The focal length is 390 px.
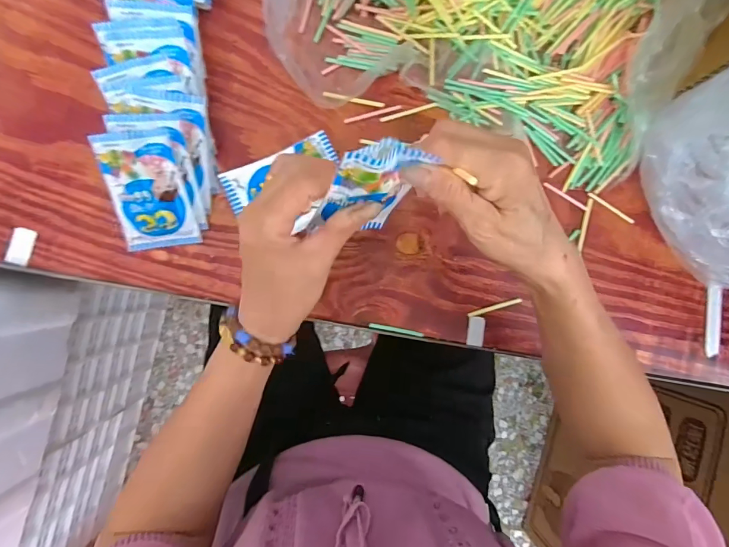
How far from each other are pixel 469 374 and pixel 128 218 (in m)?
0.420

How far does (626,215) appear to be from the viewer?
0.434 metres

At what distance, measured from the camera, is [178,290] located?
0.394 metres

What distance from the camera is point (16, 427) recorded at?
497 mm

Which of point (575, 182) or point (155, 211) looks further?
point (575, 182)

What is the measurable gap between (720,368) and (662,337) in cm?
8.7

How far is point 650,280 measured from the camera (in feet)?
1.420

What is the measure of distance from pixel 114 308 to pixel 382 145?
72.4 centimetres

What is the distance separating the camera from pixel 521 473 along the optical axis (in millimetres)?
1042

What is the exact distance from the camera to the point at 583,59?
16.31 inches

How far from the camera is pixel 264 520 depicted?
0.966ft

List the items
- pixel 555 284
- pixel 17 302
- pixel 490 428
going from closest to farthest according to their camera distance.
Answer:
pixel 555 284, pixel 17 302, pixel 490 428

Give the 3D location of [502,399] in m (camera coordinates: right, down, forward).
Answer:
(0.377, 0.340, 1.041)

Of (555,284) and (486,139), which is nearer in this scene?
(486,139)

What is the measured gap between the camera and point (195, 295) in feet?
1.284

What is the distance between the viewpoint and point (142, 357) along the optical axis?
0.903m

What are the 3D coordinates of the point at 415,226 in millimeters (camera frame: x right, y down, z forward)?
(55, -48, 406)

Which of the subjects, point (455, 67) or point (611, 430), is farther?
point (455, 67)

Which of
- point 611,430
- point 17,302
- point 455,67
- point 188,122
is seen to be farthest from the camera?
point 17,302

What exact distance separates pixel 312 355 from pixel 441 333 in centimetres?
21.2

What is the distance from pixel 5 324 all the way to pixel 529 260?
0.526 m

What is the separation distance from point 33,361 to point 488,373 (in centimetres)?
56.0

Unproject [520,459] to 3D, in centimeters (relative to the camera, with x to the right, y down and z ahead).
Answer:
(42.8, 50.6, 104.7)
